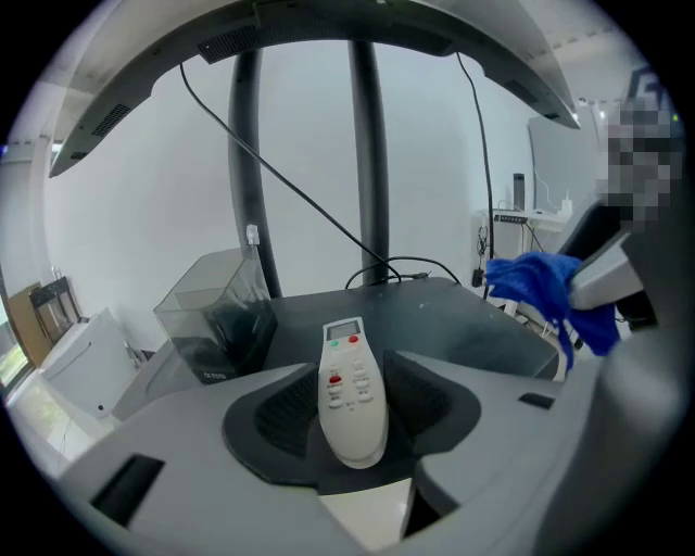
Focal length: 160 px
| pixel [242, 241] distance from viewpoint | 233 millimeters |
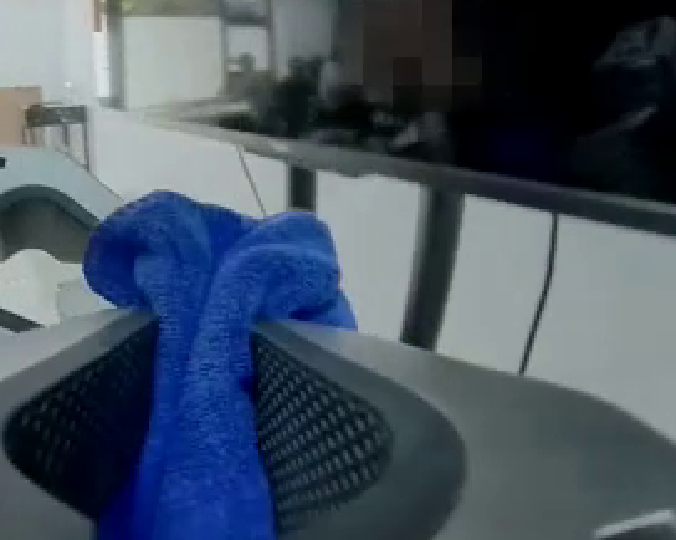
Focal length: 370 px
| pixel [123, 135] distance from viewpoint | 1871 millimeters |
